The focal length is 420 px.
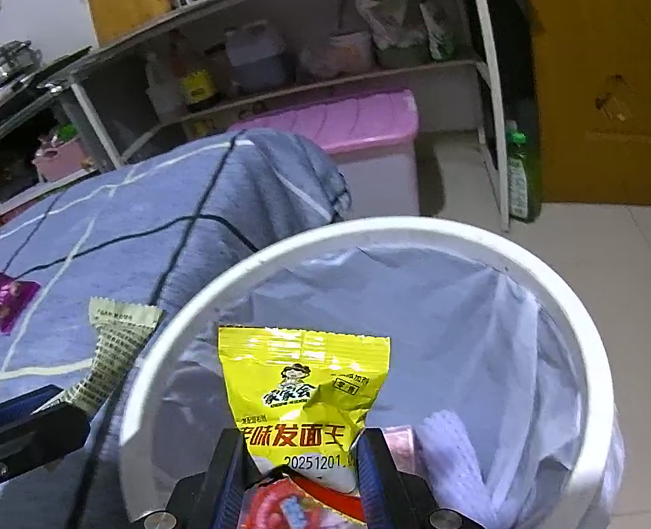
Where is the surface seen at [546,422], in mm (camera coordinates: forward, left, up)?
(171, -107, -70)

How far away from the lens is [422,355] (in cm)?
28.5

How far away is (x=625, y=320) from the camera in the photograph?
28.74 inches

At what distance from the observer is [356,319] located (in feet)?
0.968

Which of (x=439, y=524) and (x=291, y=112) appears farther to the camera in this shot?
(x=291, y=112)

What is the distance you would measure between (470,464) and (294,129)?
94.1 cm

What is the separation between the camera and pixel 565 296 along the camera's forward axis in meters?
0.185

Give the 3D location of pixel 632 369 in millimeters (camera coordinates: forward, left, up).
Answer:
(643, -600, -170)

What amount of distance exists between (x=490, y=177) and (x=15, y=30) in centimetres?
187.0

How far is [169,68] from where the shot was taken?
1.171 metres

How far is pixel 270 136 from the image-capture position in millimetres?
503

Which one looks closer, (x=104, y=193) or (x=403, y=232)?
(x=403, y=232)

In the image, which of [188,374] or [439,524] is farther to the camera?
[188,374]

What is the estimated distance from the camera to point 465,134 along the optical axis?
4.484ft

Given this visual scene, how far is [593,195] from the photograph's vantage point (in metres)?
0.999

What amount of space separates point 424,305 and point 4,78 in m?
1.741

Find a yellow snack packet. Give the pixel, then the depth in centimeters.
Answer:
(300, 391), 11.3 centimeters

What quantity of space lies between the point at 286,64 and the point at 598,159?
0.902 metres
